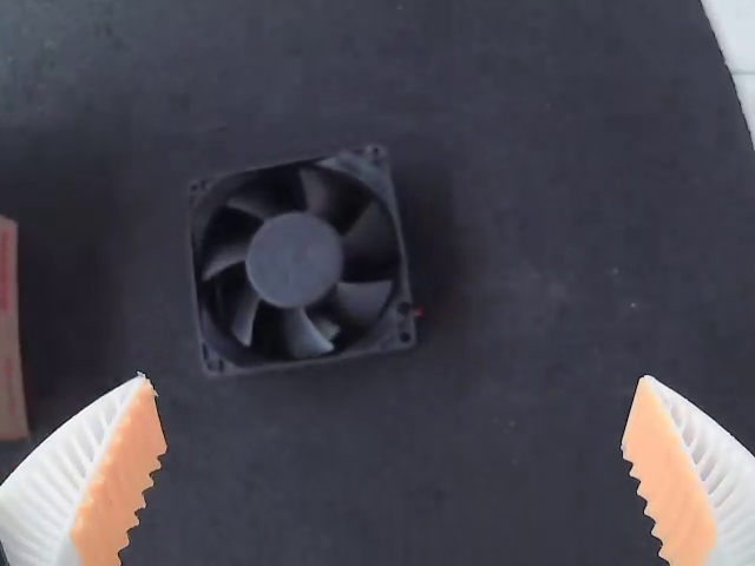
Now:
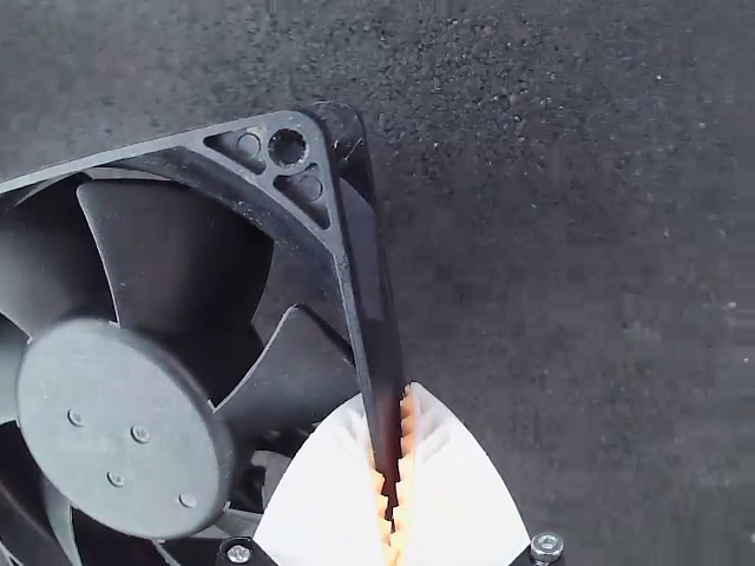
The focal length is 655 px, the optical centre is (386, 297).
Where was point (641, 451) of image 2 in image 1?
[571, 369]
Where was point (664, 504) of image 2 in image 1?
[597, 412]
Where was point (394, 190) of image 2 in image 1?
[412, 211]
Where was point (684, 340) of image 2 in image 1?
[585, 291]
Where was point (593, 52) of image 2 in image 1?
[514, 133]
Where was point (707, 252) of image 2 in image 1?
[590, 237]
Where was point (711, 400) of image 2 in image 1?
[612, 332]
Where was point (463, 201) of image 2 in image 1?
[448, 215]
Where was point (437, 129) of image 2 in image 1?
[433, 177]
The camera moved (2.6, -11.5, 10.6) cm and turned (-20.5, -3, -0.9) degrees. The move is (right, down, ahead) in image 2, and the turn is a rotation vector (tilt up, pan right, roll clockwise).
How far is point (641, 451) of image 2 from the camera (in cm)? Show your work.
Match in image 1: (571, 369)
Lens distortion: too large to triangulate
Depth ≈ 17.7 cm
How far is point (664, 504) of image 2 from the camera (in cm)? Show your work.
Match in image 1: (597, 412)
Lens distortion: too large to triangulate
Depth ≈ 18.2 cm
